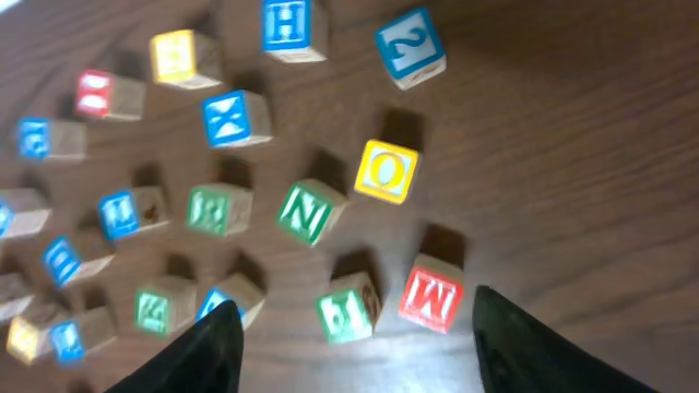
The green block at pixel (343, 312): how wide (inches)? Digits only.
1.2

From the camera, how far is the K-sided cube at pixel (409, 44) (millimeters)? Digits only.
188

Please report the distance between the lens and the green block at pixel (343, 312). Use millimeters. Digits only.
215

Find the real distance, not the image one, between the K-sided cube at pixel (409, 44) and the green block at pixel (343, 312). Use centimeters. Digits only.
15.8

